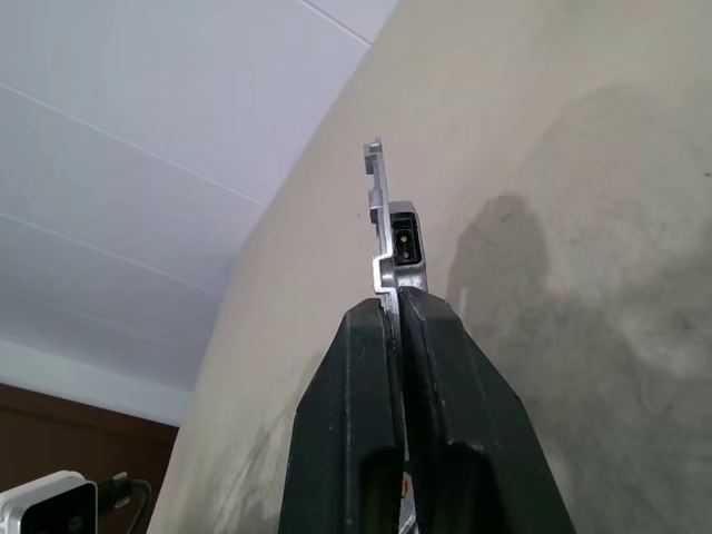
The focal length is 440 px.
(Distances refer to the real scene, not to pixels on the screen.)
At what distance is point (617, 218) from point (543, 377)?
0.046m

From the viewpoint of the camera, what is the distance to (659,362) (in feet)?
0.294

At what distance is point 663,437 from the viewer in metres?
0.083

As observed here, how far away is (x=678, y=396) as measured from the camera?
0.275ft

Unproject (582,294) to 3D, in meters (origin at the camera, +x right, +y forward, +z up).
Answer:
(0.061, 0.115, -0.007)

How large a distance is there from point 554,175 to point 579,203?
0.060 ft

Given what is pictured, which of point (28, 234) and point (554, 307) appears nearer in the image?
point (554, 307)

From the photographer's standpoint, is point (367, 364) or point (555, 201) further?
point (555, 201)

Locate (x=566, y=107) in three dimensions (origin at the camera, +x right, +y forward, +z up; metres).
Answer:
(0.075, 0.151, 0.055)

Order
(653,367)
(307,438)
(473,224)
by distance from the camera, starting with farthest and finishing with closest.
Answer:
(473,224) > (653,367) > (307,438)

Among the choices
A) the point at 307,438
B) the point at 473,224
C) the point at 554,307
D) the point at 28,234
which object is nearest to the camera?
the point at 307,438

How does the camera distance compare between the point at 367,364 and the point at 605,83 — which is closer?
the point at 367,364

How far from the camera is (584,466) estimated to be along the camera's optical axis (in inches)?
3.73

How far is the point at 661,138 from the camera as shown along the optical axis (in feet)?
0.367

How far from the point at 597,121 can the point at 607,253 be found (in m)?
0.047

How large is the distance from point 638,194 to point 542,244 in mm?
31

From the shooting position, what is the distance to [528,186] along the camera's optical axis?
154 mm

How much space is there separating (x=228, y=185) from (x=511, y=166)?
730 millimetres

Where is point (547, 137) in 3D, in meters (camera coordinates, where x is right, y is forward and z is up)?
(0.070, 0.154, 0.046)

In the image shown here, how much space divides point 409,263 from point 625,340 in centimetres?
5.2

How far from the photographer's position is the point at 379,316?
82 millimetres

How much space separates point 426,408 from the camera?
6.6cm

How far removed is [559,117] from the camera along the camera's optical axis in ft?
0.501
